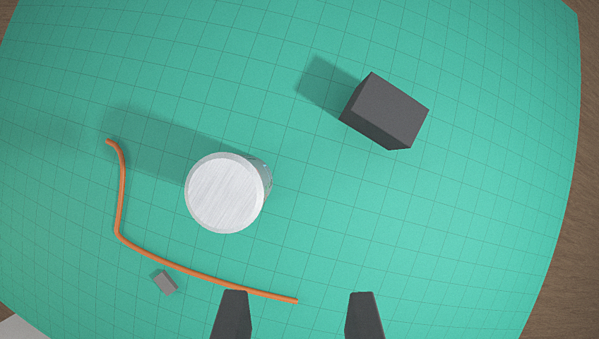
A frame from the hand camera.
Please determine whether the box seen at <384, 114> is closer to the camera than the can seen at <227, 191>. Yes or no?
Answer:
No.
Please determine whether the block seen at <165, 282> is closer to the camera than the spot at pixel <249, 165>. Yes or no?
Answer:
No.
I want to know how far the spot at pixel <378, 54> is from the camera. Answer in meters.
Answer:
0.318 meters.
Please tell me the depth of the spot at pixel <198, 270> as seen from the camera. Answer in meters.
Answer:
0.315 meters.
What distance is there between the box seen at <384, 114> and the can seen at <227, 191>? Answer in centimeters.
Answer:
15.5 centimeters.
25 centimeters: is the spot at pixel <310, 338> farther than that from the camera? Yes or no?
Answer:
Yes.
